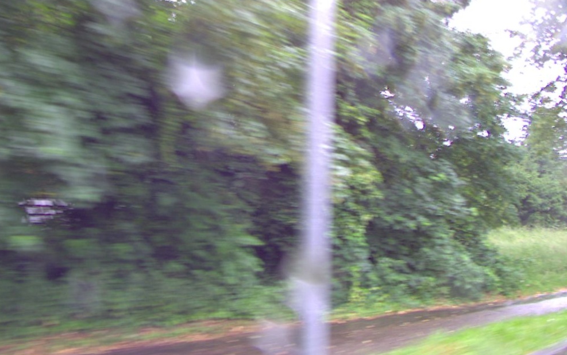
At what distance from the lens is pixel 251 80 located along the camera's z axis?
22.7ft

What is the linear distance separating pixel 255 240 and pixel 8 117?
29.7ft

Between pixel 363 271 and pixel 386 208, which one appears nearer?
pixel 363 271

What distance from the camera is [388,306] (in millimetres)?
13555

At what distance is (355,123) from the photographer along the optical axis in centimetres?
1439

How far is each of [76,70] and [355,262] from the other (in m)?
8.68

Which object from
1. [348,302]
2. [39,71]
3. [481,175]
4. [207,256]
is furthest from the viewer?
[481,175]

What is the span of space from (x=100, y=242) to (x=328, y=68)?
21.0ft

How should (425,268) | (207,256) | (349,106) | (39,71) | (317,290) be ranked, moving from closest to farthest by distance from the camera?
(39,71), (207,256), (317,290), (349,106), (425,268)

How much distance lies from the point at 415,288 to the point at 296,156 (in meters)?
9.08

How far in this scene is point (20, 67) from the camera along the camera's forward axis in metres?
6.06

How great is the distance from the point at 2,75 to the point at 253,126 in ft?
10.4

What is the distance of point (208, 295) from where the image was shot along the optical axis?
9476mm

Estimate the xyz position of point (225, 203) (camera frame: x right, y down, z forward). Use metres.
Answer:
(-1.22, 0.52, 11.97)

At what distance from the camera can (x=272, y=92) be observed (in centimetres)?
1009

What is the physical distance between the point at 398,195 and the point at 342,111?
2580 millimetres

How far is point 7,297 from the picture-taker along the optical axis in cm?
696

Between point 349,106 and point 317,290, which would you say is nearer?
point 317,290

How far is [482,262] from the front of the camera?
62.1 feet

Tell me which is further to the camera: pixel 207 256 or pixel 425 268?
pixel 425 268

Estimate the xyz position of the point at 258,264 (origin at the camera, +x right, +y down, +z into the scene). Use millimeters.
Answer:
(-657, 2147, 14718)

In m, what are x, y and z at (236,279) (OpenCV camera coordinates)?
(-0.82, 1.71, 9.90)

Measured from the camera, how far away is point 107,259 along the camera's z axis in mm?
8847
